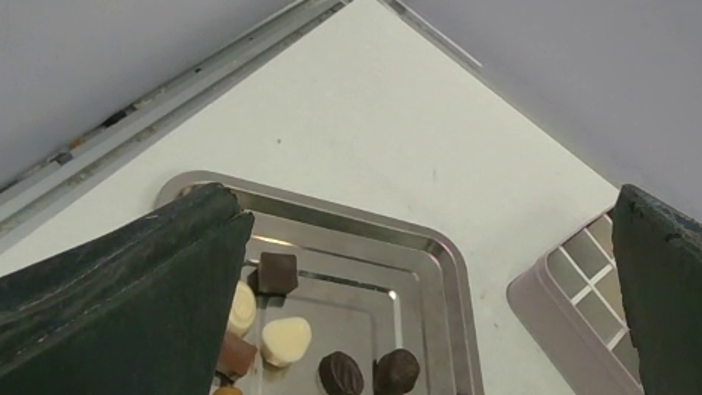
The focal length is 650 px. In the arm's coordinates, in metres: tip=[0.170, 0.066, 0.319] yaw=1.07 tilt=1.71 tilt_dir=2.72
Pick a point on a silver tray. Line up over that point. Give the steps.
Silver tray: at (383, 293)
Where the gripper would land: below the picture
Error right in the picture ≈ 0.132 m
Error up in the picture ≈ 0.196 m
Picture right, in the arm's axes = (cos(yaw), sin(yaw)) = (cos(1.07), sin(1.07)) = (0.480, 0.877)
Picture up, in the arm's axes = (-sin(yaw), cos(yaw)) = (-0.877, 0.480)
Move = error right · picture right + error up · picture up = 0.132 · (0.480, 0.877) + 0.196 · (-0.877, 0.480) = (-0.109, 0.210) m
Goal = tip + move = (0.170, 0.066) + (-0.109, 0.210) = (0.061, 0.276) m
Distance to move = √((-0.109)² + 0.210²) = 0.237 m
Lined up before moving (within 0.02 m)? 0.237 ≥ 0.02, so no
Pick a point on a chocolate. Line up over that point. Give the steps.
Chocolate: at (338, 368)
Where the gripper would land: below the picture
Error right in the picture ≈ 0.099 m
Error up in the picture ≈ 0.118 m
Picture right, in the arm's axes = (cos(yaw), sin(yaw)) = (cos(1.07), sin(1.07)) = (0.480, 0.877)
Picture up, in the arm's axes = (-sin(yaw), cos(yaw)) = (-0.877, 0.480)
Move = error right · picture right + error up · picture up = 0.099 · (0.480, 0.877) + 0.118 · (-0.877, 0.480) = (-0.056, 0.143) m
Goal = tip + move = (0.170, 0.066) + (-0.056, 0.143) = (0.114, 0.209) m
Distance to move = √((-0.056)² + 0.143²) = 0.154 m
Lined up before moving (within 0.02 m)? 0.154 ≥ 0.02, so no
